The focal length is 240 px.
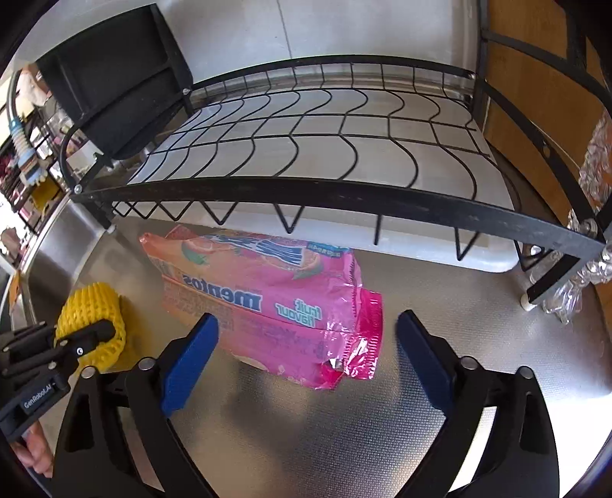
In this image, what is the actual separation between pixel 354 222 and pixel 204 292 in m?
0.089

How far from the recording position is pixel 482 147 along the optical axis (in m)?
0.131

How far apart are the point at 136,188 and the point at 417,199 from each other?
128 millimetres

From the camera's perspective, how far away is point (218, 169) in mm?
157

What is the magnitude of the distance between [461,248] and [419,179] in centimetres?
4.6

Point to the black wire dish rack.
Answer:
(306, 153)

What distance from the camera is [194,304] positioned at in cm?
12.6

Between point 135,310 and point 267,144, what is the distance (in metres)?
0.167

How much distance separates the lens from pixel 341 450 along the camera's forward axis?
0.084 meters

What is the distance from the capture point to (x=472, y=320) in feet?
0.350

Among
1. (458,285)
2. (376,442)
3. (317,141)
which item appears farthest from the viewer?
(317,141)

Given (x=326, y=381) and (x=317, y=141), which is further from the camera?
(x=317, y=141)

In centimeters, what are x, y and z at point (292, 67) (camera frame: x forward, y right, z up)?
(23.2, -1.7, 23.4)

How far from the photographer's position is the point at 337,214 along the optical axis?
0.391ft

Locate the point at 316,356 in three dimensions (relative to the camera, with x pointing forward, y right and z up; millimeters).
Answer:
(104, 5, -49)

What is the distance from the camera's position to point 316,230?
0.121 metres

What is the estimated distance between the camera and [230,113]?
23.4cm

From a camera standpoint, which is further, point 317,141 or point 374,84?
point 374,84
